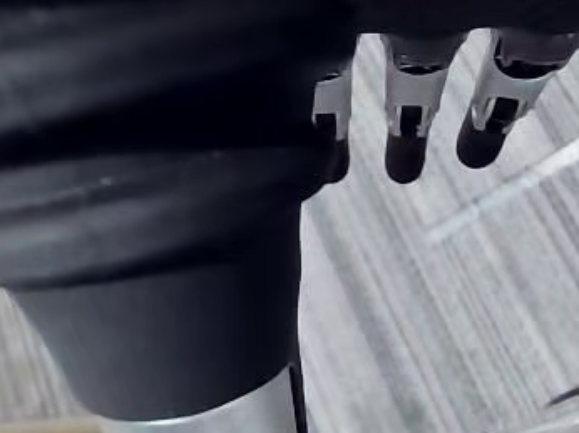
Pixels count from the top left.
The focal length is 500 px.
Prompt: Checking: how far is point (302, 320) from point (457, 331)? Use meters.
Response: 0.186 meters

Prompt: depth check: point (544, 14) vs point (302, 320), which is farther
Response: point (302, 320)

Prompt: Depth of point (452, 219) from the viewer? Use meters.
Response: 0.538 meters

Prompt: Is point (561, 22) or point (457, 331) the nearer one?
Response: point (561, 22)

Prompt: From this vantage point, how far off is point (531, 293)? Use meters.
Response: 0.480 meters

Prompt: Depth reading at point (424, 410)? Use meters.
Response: 0.503 meters

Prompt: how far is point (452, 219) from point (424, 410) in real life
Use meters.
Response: 0.207 meters

